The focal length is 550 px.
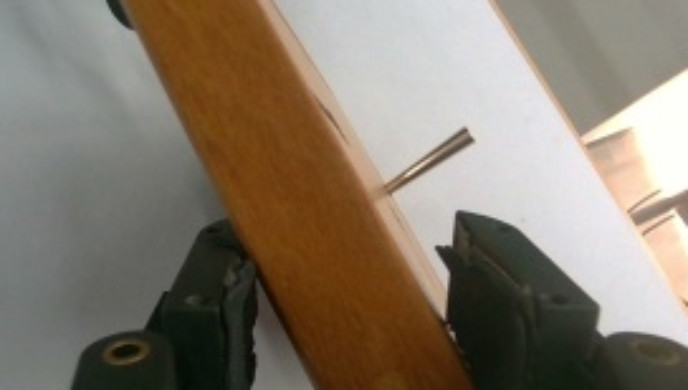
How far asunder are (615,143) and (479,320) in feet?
8.151

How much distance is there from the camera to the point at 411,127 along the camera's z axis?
1.033 feet

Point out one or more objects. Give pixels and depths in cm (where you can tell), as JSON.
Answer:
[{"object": "flat orange-brown wooden block", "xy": [279, 165], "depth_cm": 9.0}, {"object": "thin wooden peg", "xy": [431, 160]}]

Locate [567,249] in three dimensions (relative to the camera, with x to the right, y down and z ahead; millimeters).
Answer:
(140, 35, 353)

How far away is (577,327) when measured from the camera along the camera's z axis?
0.240ft

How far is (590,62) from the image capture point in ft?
5.368

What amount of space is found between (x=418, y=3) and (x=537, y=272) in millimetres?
343

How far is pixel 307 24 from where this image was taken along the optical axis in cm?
30.4

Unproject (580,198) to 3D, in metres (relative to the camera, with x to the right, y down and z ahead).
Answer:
(0.165, 0.003, 0.397)

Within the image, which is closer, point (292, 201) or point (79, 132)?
point (292, 201)

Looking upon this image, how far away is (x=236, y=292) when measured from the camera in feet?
0.257

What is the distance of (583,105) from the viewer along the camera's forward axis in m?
1.684

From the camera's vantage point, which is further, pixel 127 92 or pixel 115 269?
pixel 127 92

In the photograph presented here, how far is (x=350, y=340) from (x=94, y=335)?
0.112m

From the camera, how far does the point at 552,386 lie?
7.5cm

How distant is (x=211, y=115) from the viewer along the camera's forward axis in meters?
0.091

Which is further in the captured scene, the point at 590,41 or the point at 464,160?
the point at 590,41

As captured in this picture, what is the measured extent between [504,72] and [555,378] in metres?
0.378
